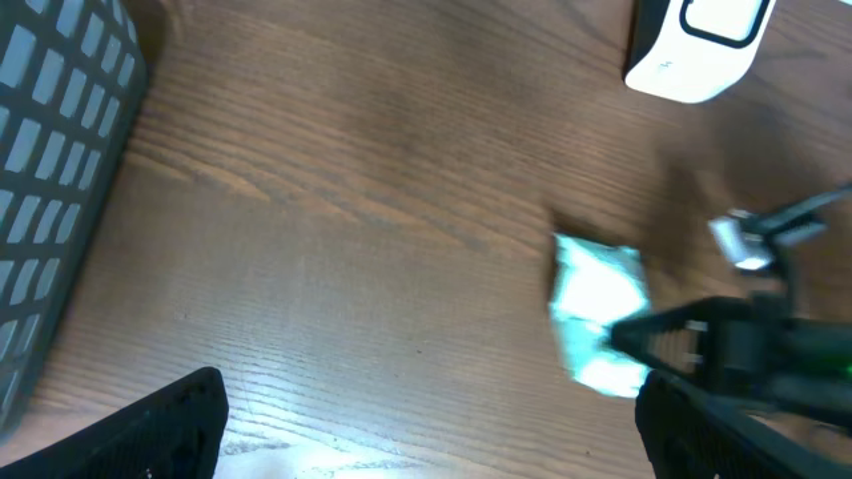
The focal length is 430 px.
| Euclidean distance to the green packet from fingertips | 28.2 cm. |
